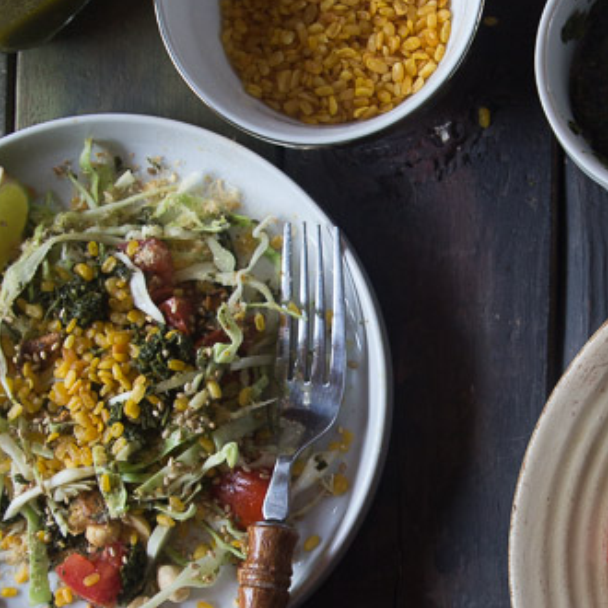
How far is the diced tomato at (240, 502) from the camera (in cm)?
59.1
